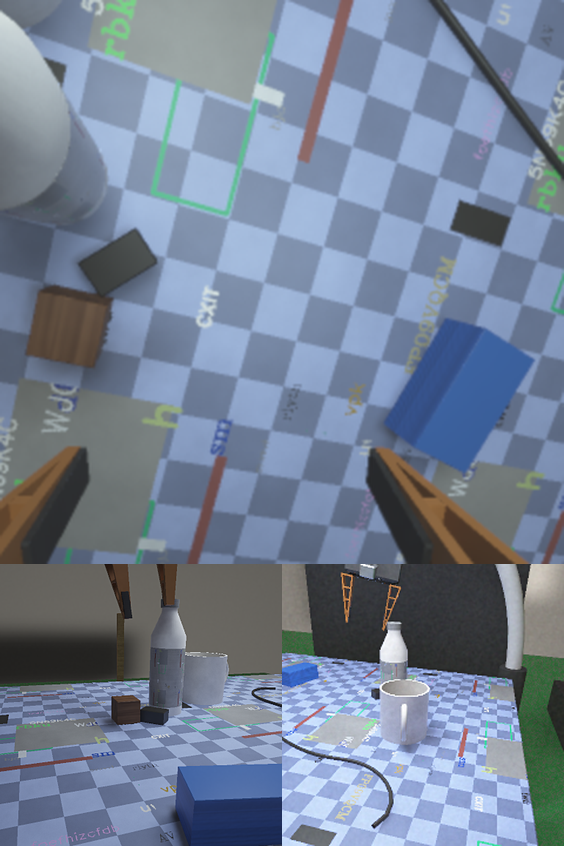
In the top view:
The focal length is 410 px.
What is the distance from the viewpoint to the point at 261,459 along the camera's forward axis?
0.29 metres

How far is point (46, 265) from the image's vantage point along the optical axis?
23.9 centimetres

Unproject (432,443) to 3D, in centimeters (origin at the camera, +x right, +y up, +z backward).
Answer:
(10.1, -11.1, -28.7)

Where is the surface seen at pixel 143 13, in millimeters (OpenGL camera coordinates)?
(-83, 157, -245)

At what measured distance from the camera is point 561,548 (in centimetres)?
38.8

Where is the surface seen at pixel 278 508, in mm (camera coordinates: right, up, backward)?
(-4, -174, -301)

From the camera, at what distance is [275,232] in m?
0.28

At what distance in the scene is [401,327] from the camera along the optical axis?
31.7cm

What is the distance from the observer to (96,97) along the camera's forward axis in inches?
9.46

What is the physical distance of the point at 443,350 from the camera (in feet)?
1.02

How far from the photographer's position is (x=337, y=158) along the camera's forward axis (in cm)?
28.9

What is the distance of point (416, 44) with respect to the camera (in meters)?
0.30
